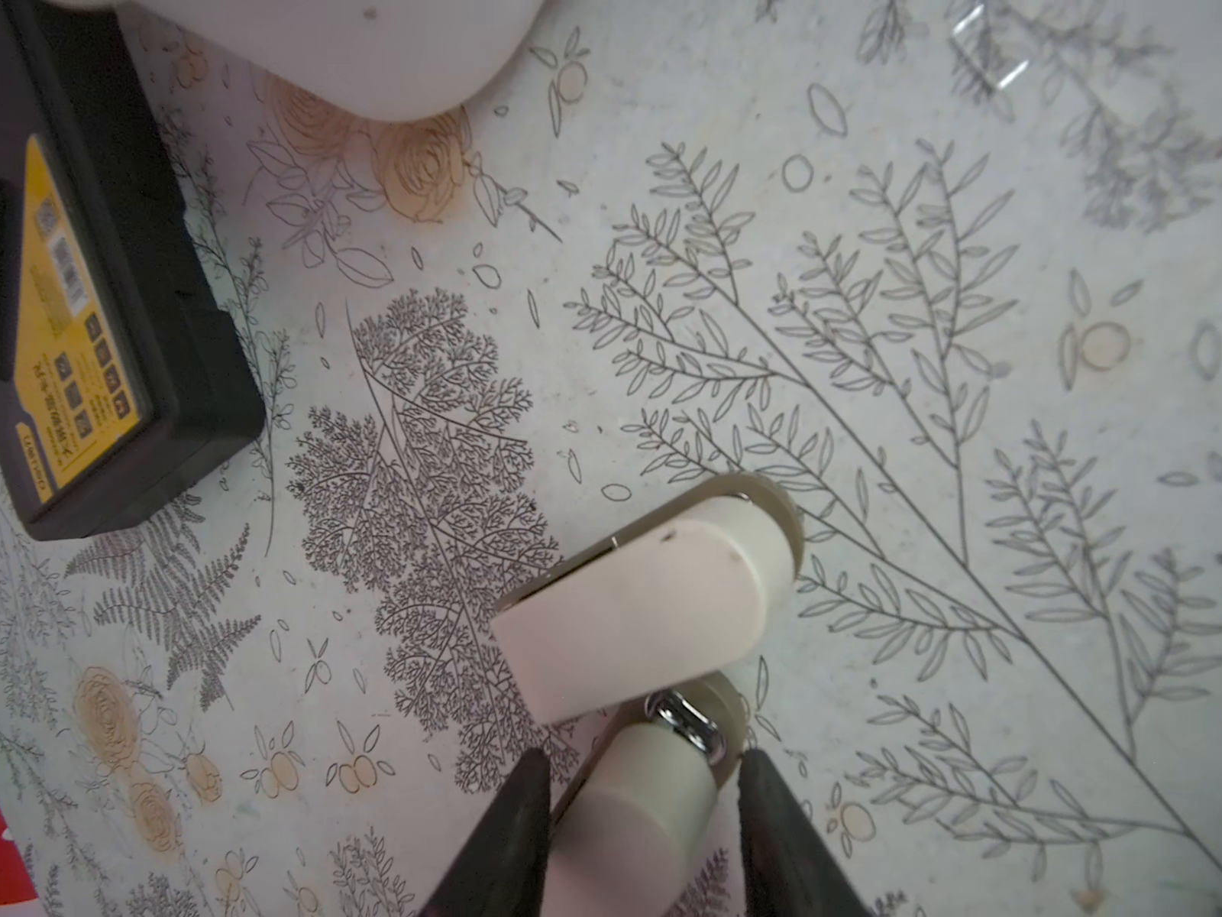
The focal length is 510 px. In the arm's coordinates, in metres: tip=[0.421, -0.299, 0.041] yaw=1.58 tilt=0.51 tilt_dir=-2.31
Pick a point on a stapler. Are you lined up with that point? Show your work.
Stapler: pixel (643, 612)
Going straight down, the gripper lands at: (643, 777)
Gap right in the image: about 0.003 m
Gap up in the image: about 0.033 m
Image right, in the arm's axes = (cos(yaw), sin(yaw)) = (cos(1.58), sin(1.58)) = (-0.009, 1.000)
Image up, in the arm's axes = (-sin(yaw), cos(yaw)) = (-1.000, -0.009)
Move = gap right * image right + gap up * image up = 0.003 * (-0.009, 1.000) + 0.033 * (-1.000, -0.009) = (-0.033, 0.003) m
New position = tip + move = (0.421, -0.299) + (-0.033, 0.003) = (0.388, -0.296) m
Length of the move = sqrt((-0.033)^2 + 0.003^2) = 0.033 m
Lined up (within 0.02 m)? 0.033 >= 0.02, so no
